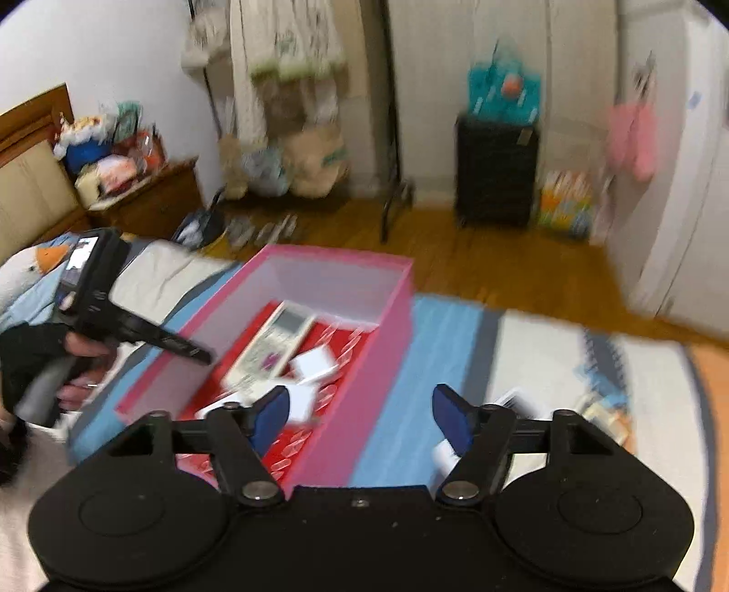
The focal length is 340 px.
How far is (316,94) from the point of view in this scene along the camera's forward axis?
1.410 meters

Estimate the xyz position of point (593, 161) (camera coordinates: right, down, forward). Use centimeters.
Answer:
(118.0, -79.1, 125.5)

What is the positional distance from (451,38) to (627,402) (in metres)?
1.562

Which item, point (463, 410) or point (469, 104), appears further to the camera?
point (469, 104)

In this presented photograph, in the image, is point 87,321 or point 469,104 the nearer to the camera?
point 87,321

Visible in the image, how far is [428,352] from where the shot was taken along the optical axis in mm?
413

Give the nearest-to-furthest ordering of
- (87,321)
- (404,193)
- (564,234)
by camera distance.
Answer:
(87,321)
(564,234)
(404,193)

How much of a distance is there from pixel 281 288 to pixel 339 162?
1.299 meters

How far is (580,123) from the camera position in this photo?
115.6 cm

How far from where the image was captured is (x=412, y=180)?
165.3 cm

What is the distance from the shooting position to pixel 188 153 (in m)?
1.484

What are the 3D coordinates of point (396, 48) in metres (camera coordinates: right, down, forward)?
(0.177, -1.239, 1.169)

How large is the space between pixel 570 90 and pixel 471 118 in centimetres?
57.3

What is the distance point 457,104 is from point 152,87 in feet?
4.839

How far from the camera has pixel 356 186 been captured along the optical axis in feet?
6.038

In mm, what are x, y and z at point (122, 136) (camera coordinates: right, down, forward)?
(-994, -773, 1015)

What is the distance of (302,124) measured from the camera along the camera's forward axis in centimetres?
155.0

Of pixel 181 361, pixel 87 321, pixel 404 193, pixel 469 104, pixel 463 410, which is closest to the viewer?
pixel 463 410

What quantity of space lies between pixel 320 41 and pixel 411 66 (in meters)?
0.437

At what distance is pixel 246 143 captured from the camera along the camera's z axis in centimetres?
122.0

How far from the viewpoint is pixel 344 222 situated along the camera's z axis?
167.6 centimetres

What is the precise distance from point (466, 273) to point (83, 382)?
1283 millimetres

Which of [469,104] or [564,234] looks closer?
[469,104]
